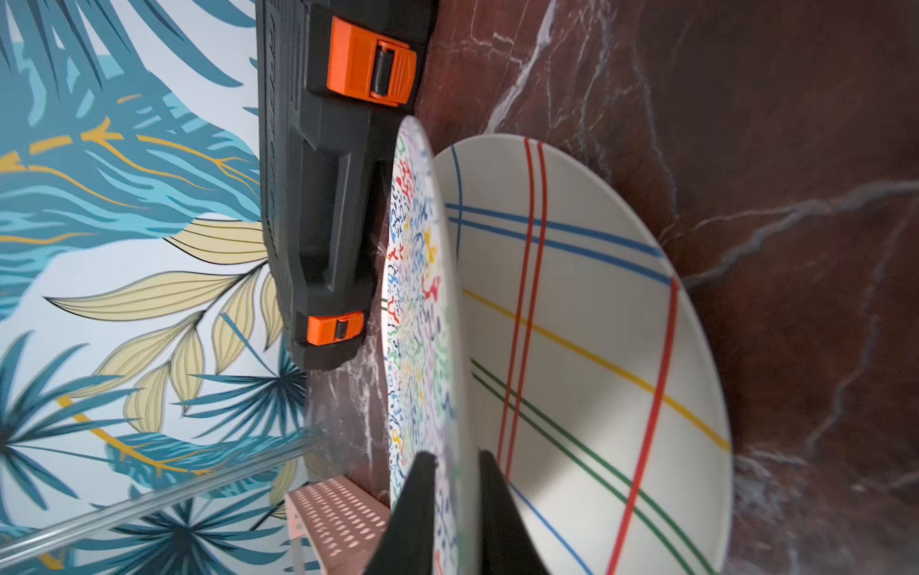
Lining up the fingers on the orange latch at column 371, row 63 means moving them 0.052m left and 0.112m up.
Centering the tool tip on the plate at column 610, row 448 calls for a sideways translation of 0.064m right.
Counting only the direction the gripper points, the plate at column 610, row 448 is ahead of the jaw tips by 0.028m.
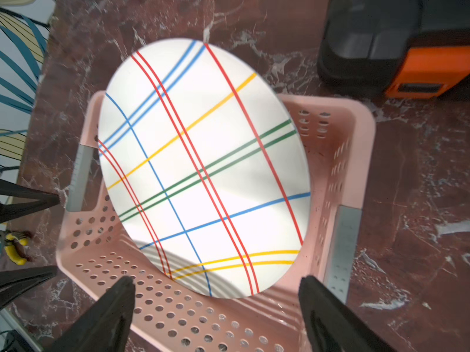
Lining up the fingers on the pink basket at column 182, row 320 means moving them 0.038m left and 0.148m down.
Counting only the direction the gripper points, the pink basket is ahead of the jaw tips by 0.066m.
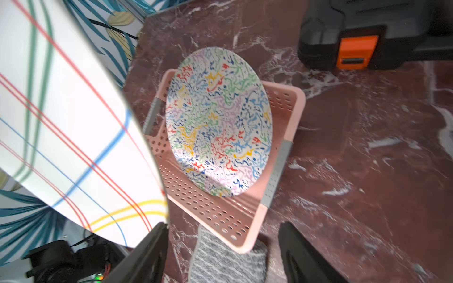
Lining up the fingers on the grey cloth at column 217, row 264 means moving them 0.010m left and 0.216m down.
Counting only the direction the gripper points, the orange latch is ahead of the jaw tips by 0.169m.
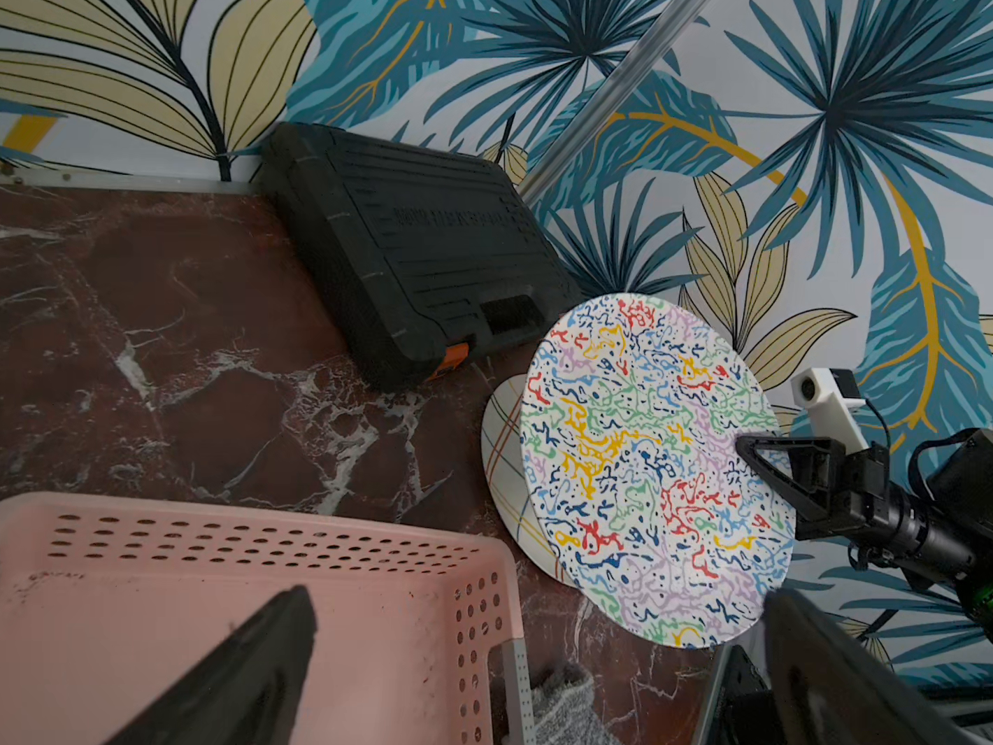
Lining up the fingers on the grey fluffy cloth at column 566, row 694 means moving them 0.026m right and 0.335m down.
Counting only the direction the gripper points, the pink basket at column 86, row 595 is ahead of the jaw tips by 0.114m.
